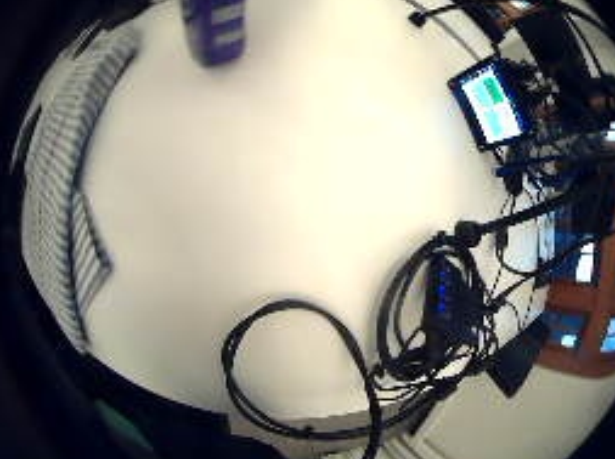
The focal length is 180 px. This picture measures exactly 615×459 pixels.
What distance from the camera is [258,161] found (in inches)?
5.46

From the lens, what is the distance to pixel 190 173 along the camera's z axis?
12.8 centimetres

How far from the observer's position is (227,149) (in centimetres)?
13.3

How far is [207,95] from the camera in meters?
0.13

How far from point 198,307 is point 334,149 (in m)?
0.17

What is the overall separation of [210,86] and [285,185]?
0.381ft

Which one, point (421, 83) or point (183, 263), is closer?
point (183, 263)

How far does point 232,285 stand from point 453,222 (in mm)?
255

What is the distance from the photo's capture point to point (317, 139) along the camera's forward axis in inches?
5.85

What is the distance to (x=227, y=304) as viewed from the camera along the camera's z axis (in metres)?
0.14

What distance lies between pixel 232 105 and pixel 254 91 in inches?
0.91

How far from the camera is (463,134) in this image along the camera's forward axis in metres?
0.20

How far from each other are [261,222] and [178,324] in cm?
11.2

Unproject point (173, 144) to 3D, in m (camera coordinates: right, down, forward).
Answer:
(-0.109, -0.065, 0.120)

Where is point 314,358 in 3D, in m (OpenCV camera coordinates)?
(0.003, 0.123, 0.153)

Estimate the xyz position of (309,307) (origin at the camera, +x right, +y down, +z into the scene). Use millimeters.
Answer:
(1, 62, 141)

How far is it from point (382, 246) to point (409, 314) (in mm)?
97

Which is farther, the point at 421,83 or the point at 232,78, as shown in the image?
the point at 421,83

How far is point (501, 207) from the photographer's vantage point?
0.23 meters

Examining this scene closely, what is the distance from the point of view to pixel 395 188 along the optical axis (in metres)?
0.17
